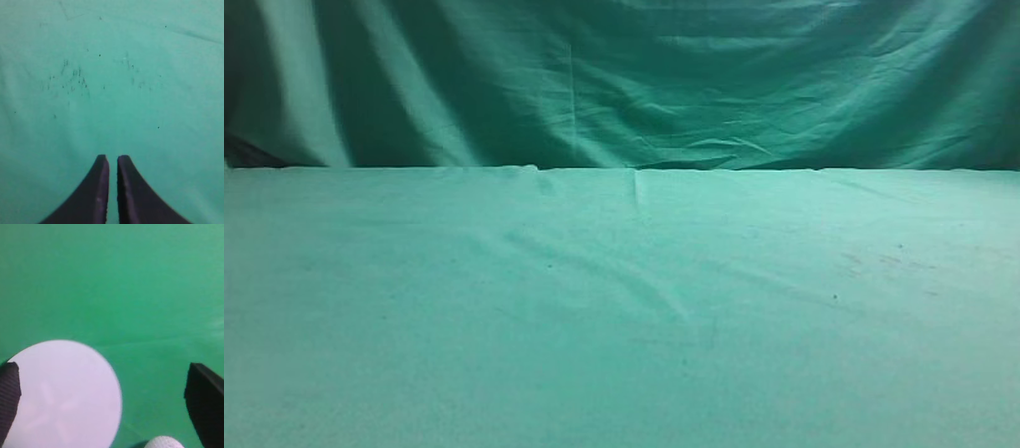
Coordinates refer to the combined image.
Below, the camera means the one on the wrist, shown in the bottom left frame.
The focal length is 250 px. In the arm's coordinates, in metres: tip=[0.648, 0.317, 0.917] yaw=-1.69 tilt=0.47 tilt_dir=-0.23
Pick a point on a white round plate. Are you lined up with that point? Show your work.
White round plate: at (67, 395)
Where the gripper would land: (96, 363)
Gap right in the image ≈ -0.025 m
Gap up in the image ≈ -0.027 m
Image right, in the arm's axes = (cos(yaw), sin(yaw)) = (cos(-1.69), sin(-1.69)) = (-0.119, -0.993)
Image up, in the arm's axes = (-sin(yaw), cos(yaw)) = (0.993, -0.119)
Move = gap right × image right + gap up × image up = -0.025 × (-0.119, -0.993) + (-0.027) × (0.993, -0.119) = (-0.024, 0.028) m
Target = tip + move = (0.648, 0.317) + (-0.024, 0.028) = (0.624, 0.345) m
Distance to move = √((-0.024)² + 0.028²) = 0.037 m
Lined up (within 0.02 m)? 0.037 ≥ 0.02, so no
